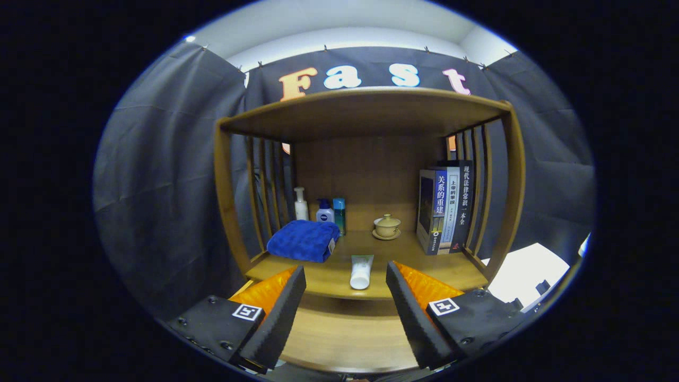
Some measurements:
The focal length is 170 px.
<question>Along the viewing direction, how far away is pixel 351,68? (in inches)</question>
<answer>26.8in</answer>
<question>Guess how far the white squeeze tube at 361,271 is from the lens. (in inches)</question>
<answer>12.8in</answer>
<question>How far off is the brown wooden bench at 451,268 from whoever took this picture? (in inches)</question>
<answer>13.0in</answer>
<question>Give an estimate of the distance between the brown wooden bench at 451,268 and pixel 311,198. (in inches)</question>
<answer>21.3in</answer>
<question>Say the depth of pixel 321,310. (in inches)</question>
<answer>13.8in</answer>
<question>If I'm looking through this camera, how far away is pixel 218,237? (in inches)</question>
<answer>29.6in</answer>
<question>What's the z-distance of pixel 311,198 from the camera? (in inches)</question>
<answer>25.9in</answer>
